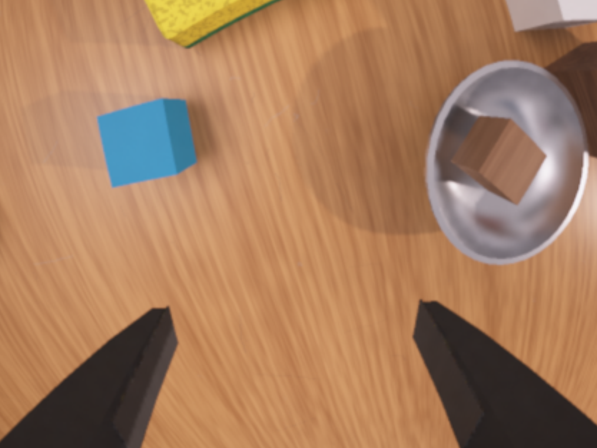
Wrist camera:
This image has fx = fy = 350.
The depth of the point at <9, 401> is 0.22 m.
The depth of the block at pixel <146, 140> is 0.13 m.
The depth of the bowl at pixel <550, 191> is 0.15 m.
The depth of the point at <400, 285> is 0.18 m.
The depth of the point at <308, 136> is 0.16 m.
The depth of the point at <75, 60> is 0.14 m.
